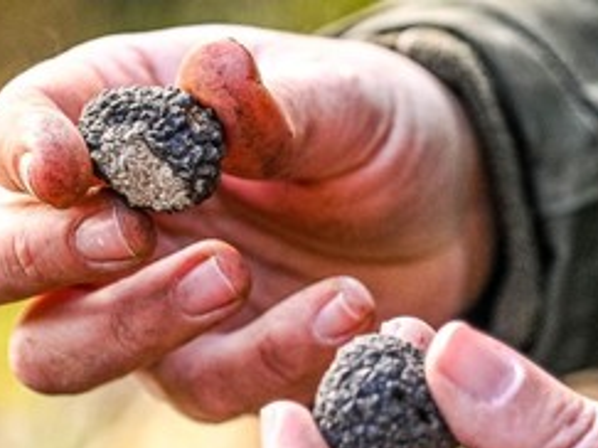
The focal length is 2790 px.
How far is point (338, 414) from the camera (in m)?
0.48
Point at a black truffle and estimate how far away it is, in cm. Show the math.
Location: (153, 146)
Edge pixels: (84, 107), (217, 180)
Apparent size = √((217 - 84)² + (180 - 107)²) = 152 px
Actual size ≈ 2.9 cm
Distance from the camera = focal length · actual size / apparent size = 2790 · 2.9 / 152 = 53.2 cm
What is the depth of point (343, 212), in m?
0.59
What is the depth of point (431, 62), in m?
0.62
